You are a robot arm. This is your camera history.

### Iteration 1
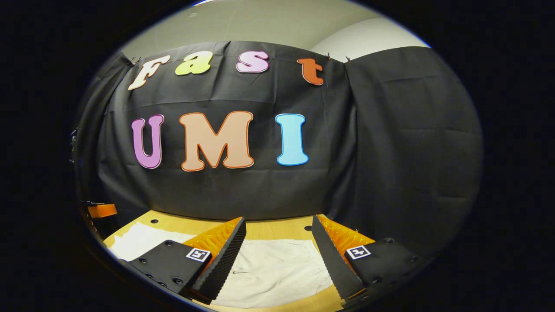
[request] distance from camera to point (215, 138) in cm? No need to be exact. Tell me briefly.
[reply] About 54 centimeters from the camera.
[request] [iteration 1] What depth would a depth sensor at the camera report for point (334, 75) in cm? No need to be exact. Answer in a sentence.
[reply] That's 76 centimeters.
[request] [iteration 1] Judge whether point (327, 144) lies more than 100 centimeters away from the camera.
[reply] no

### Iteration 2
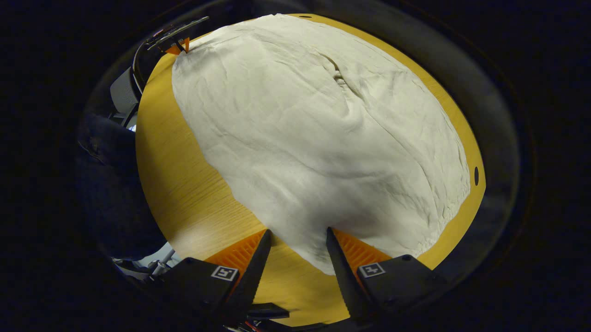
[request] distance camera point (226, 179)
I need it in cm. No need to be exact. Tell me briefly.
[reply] 14 centimeters, roughly.
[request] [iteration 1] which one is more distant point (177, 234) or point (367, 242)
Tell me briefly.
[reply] Probably point (177, 234).
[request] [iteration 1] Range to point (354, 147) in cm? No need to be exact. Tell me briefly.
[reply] Roughly 72 centimeters.
